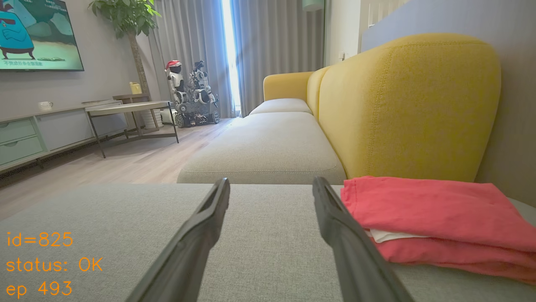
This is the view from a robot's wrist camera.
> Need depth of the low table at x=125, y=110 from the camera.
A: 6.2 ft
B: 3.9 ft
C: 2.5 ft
A
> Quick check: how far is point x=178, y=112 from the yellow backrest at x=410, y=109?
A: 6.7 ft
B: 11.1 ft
B
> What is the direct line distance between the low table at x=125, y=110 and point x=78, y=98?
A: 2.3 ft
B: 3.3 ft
B
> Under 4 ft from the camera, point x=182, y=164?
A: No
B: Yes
A
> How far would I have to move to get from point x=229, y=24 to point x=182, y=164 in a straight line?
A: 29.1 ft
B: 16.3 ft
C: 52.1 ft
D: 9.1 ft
D
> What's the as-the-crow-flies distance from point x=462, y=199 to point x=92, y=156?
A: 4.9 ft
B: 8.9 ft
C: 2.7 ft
B
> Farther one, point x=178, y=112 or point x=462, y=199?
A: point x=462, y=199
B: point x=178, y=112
B
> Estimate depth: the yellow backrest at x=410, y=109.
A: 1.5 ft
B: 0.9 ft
A
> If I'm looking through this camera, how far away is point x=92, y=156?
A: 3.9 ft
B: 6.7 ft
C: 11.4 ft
B
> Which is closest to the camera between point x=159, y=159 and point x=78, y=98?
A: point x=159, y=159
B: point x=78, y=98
A
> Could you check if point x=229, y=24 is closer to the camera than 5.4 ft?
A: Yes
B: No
B
